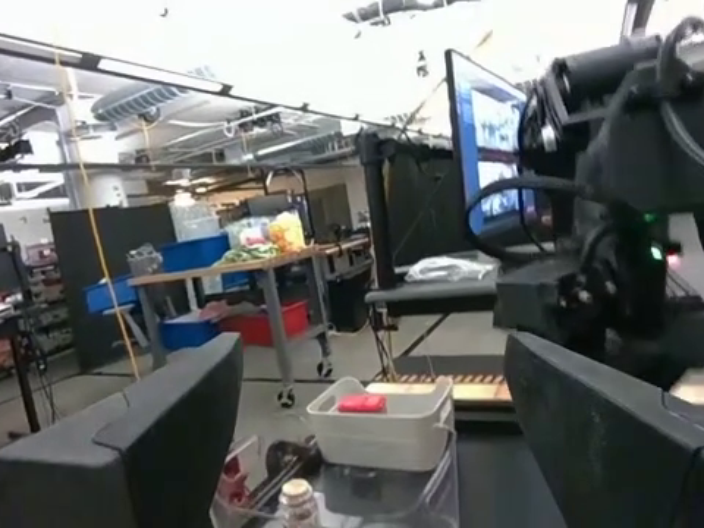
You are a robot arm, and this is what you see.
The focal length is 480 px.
The z-distance from the camera to the spot at pixel 433,53 is 16 ft.
The spot at pixel 332,35 is at a depth of 15 ft.
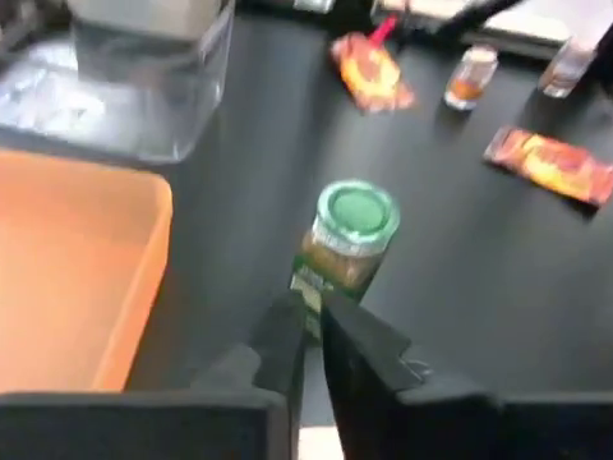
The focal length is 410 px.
The spot at pixel 475,354 is at a depth of 1 ft.
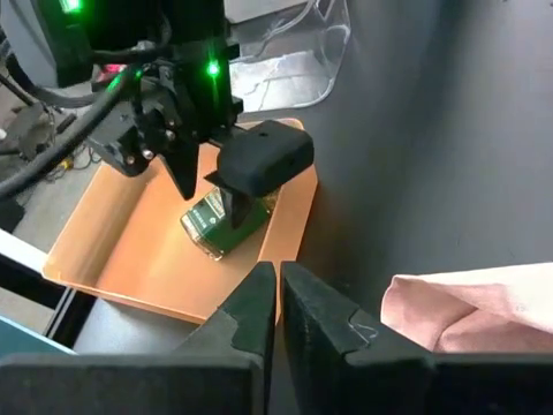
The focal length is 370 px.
The spot at pixel 85,174 is at a depth of 8 ft.
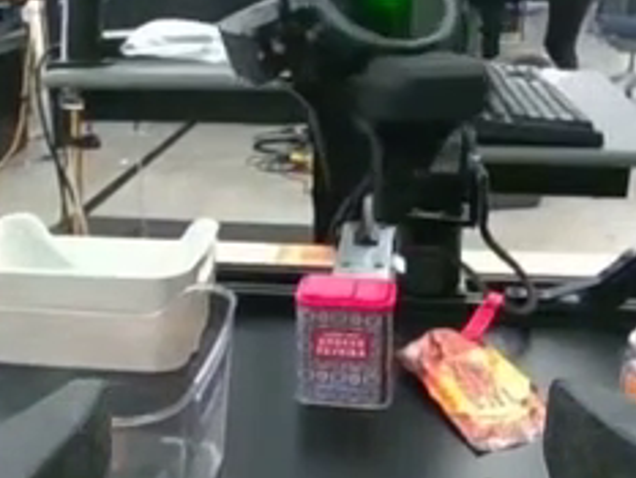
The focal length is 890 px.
The spot at pixel 85,107 is at a depth of 4 ft.
